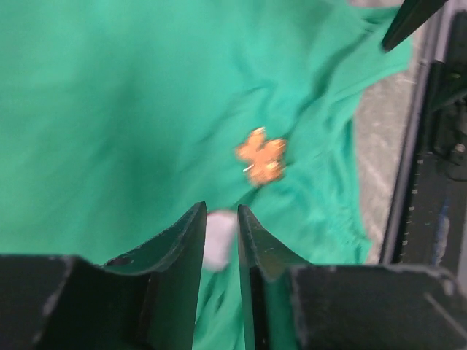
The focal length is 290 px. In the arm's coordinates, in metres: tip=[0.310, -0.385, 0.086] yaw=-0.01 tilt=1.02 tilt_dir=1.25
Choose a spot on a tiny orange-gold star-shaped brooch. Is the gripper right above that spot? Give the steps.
Tiny orange-gold star-shaped brooch: pixel (263, 156)
Going straight down, the gripper lands at: (184, 205)
Error right in the image: about 0.066 m
Error up in the image: about 0.040 m
Image right, in the arm's axes = (cos(yaw), sin(yaw)) = (cos(-0.01), sin(-0.01)) = (1.000, -0.010)
Image up, in the arm's axes = (-sin(yaw), cos(yaw)) = (0.010, 1.000)
Move = error right * image right + error up * image up = 0.066 * (1.000, -0.010) + 0.040 * (0.010, 1.000) = (0.066, 0.039) m
Goal = tip + move = (0.310, -0.385) + (0.066, 0.039) = (0.376, -0.346) m
Distance to move = sqrt(0.066^2 + 0.039^2) = 0.077 m
Lined up (within 0.02 m)? 0.077 >= 0.02, so no
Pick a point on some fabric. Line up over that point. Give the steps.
Fabric: pixel (130, 98)
Going straight down, the gripper lands at: (184, 205)
Error right in the image: about -0.041 m
Error up in the image: about 0.073 m
Image right, in the arm's axes = (cos(yaw), sin(yaw)) = (cos(-0.01), sin(-0.01)) = (1.000, -0.010)
Image up, in the arm's axes = (-sin(yaw), cos(yaw)) = (0.010, 1.000)
Move = error right * image right + error up * image up = -0.041 * (1.000, -0.010) + 0.073 * (0.010, 1.000) = (-0.040, 0.073) m
Goal = tip + move = (0.310, -0.385) + (-0.040, 0.073) = (0.270, -0.312) m
Distance to move = sqrt((-0.040)^2 + 0.073^2) = 0.083 m
Lined up before moving (within 0.02 m)? 0.083 >= 0.02, so no
